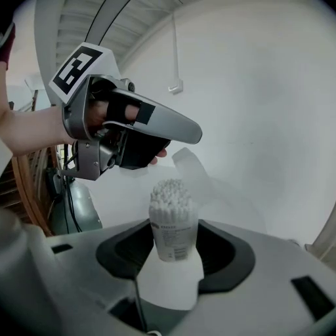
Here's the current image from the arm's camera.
Along the camera's viewing axis, point (x=141, y=184) is 439 mm out.
The camera depth at the cotton swab container @ (x=173, y=222) is 81 mm.
Of point (x=144, y=88) and point (x=92, y=107), the one in front from the camera's view is point (x=92, y=107).
From the viewpoint of this photo, point (x=260, y=188) is 369 mm away.
Point (x=122, y=201) has a depth from the camera of 301 mm.
The estimated distance from point (x=173, y=127) to the cotton swab container @ (x=173, y=222) is 88 mm.
The picture puts point (x=190, y=121) at a depth of 95 mm.
A straight line from point (x=144, y=88) to point (x=190, y=121) would be 1029 mm long.
